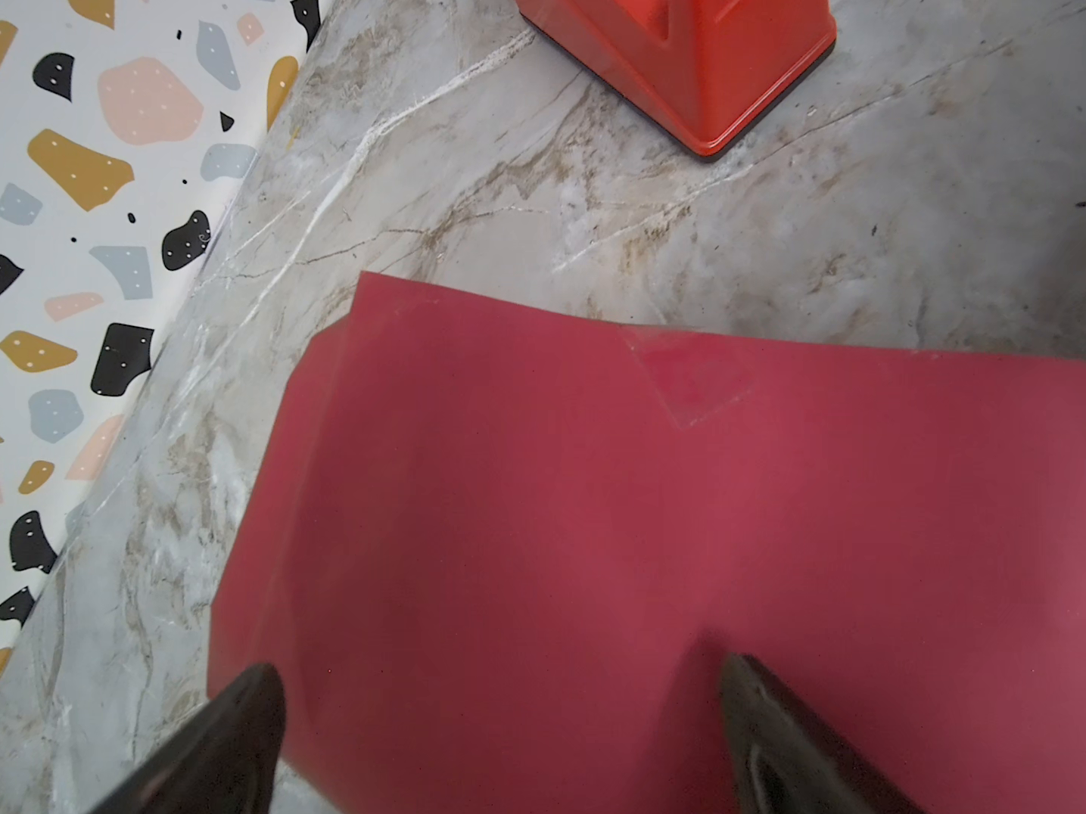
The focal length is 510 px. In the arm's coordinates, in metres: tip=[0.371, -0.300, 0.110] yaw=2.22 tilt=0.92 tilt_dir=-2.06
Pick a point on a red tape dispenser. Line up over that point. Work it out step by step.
Red tape dispenser: at (702, 22)
Spot straight below the gripper: (634, 654)
Error right in the image ≈ 0.054 m
Error up in the image ≈ 0.177 m
Image right, in the arm's axes = (cos(yaw), sin(yaw)) = (cos(2.22), sin(2.22)) = (-0.605, 0.797)
Image up, in the arm's axes = (-sin(yaw), cos(yaw)) = (-0.797, -0.605)
Move = error right * image right + error up * image up = 0.054 * (-0.605, 0.797) + 0.177 * (-0.797, -0.605) = (-0.174, -0.064) m
Target = tip + move = (0.371, -0.300) + (-0.174, -0.064) = (0.197, -0.364) m
Length of the move = sqrt((-0.174)^2 + (-0.064)^2) = 0.185 m
Lined up before the move (within 0.02 m)? 0.185 >= 0.02, so no
